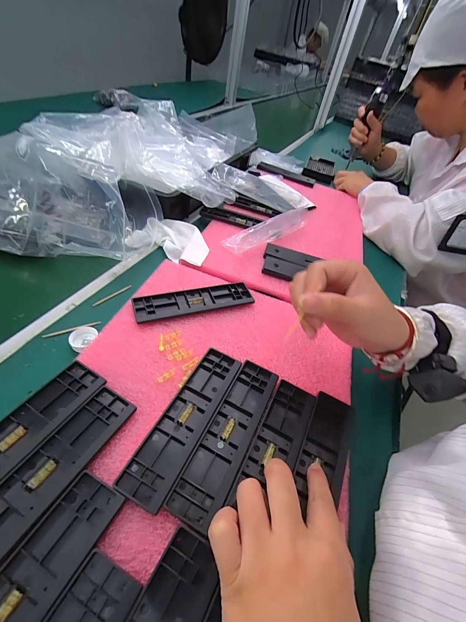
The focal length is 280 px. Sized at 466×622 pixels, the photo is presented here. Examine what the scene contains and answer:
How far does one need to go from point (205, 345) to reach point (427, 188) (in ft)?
2.37

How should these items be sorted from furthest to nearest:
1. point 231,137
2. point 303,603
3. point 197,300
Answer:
point 231,137, point 197,300, point 303,603

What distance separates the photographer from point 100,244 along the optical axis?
46.5 centimetres

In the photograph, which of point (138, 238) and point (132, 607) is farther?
point (138, 238)

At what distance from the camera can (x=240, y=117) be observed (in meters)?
0.73

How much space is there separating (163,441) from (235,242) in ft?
1.08

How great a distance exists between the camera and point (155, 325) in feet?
1.14

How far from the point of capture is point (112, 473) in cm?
23.3

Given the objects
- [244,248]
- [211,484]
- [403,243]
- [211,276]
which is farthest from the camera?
[403,243]

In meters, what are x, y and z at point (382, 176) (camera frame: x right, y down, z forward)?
(0.490, -0.441, 0.923)

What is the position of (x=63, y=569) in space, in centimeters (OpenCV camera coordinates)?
(-11.3, 17.2, 18.7)

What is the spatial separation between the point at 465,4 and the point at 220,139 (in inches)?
20.70

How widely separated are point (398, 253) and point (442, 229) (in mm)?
79

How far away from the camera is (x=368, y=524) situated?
24.1 centimetres

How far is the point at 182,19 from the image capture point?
166.4cm

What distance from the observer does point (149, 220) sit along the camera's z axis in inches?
19.84

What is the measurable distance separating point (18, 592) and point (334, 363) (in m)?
0.33

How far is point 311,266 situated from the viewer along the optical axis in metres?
0.26

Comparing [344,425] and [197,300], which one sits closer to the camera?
[344,425]

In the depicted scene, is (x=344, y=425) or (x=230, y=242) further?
(x=230, y=242)

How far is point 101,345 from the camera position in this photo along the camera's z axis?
315mm

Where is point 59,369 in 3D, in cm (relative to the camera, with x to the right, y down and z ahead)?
(-18.8, 6.3, 30.5)

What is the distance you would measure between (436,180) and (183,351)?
29.47 inches
